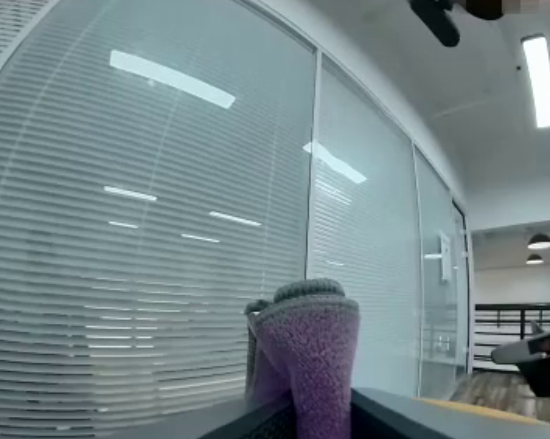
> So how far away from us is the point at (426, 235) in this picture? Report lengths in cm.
Depth: 161.9 centimeters.
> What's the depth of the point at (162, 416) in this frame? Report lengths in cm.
Looks like 45.8 centimeters.
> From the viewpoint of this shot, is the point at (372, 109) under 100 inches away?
yes
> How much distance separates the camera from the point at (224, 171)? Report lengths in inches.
30.0 inches or so.
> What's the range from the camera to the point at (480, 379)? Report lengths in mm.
1793 millimeters or so.
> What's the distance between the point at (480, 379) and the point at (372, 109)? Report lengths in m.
Roughly 3.324 meters.
